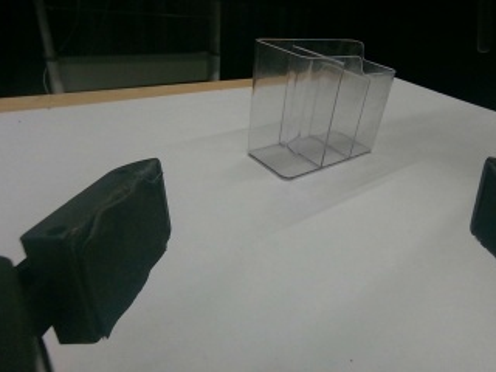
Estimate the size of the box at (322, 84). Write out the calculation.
Actual span: about 12.5 cm
Edges: (316, 169), (326, 39)
Apparent span = sqrt((326 - 316)^2 + (169 - 39)^2) = 130 px
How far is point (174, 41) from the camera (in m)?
1.61
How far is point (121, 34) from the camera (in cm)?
149.5
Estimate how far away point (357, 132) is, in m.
0.32
